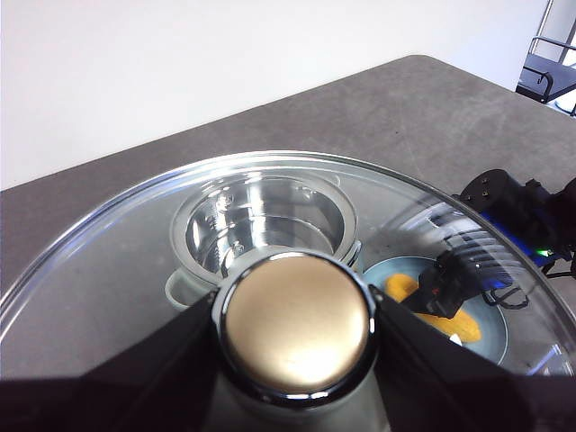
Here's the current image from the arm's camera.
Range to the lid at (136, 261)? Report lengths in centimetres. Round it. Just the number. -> 18
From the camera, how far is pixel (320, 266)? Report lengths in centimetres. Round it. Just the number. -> 11
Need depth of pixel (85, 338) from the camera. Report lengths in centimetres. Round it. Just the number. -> 16
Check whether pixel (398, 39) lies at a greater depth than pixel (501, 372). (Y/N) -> Y
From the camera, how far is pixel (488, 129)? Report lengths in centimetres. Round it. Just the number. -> 89
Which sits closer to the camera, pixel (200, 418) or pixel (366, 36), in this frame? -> pixel (200, 418)
